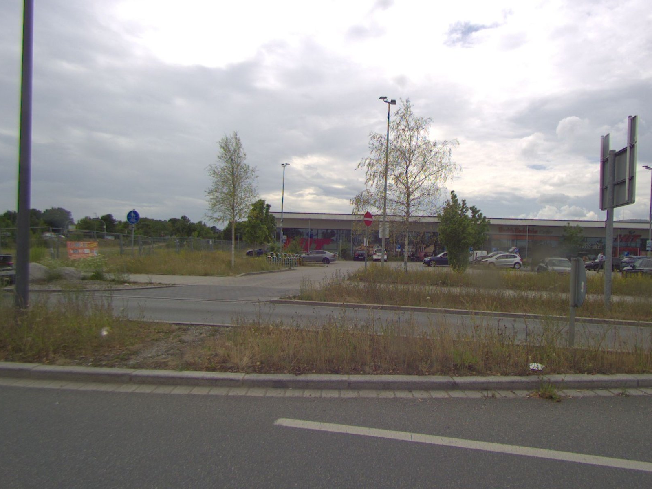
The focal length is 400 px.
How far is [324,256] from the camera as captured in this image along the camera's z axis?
4290 centimetres

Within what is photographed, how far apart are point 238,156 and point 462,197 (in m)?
12.4

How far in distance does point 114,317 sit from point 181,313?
1526 millimetres

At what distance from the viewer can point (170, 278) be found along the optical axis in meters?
15.0

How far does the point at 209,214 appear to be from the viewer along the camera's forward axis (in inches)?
812

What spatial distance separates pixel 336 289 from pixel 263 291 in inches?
83.7

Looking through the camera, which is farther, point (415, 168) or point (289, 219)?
point (289, 219)

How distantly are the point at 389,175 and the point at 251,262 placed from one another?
1053cm

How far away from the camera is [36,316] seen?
588cm

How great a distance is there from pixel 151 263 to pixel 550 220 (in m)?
55.0

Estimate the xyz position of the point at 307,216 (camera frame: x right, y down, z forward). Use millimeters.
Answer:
(-2654, -4081, 60381)

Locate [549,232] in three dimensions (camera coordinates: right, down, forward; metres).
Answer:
(34.78, -1.88, 60.09)

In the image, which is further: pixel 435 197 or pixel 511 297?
pixel 435 197

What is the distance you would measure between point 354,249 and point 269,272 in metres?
34.3

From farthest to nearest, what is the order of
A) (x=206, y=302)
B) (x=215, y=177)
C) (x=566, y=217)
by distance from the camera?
1. (x=566, y=217)
2. (x=215, y=177)
3. (x=206, y=302)

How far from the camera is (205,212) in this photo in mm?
20896

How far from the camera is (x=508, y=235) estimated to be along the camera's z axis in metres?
61.0

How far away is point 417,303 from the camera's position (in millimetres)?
9861

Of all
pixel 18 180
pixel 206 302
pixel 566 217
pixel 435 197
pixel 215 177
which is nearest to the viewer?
pixel 18 180

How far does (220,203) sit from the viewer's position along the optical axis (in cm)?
2019

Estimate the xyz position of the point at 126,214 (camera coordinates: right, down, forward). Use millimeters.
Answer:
(-8918, -1299, 18708)

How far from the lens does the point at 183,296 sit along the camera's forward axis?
10.9m
